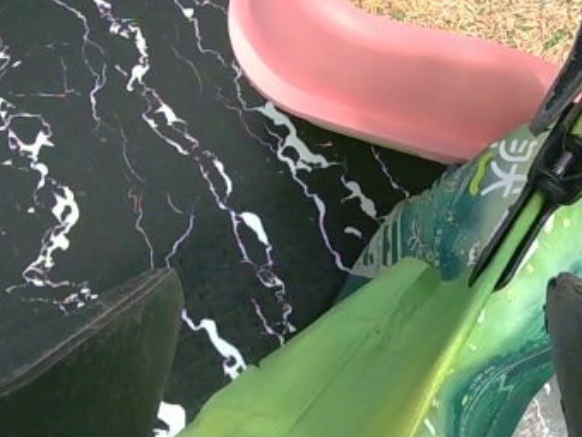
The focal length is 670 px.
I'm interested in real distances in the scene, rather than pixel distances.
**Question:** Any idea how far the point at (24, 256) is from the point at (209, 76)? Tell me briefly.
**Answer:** Close to 7 inches.

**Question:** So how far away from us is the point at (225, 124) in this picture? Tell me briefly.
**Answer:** Looks like 18 inches.

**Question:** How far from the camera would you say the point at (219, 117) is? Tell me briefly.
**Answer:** The camera is 18 inches from the point at (219, 117).

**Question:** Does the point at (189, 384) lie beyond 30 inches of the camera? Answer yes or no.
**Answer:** no

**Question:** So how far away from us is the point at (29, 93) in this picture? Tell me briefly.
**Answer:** Roughly 19 inches from the viewpoint.

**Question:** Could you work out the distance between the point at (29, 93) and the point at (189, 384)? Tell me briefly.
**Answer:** About 9 inches apart.

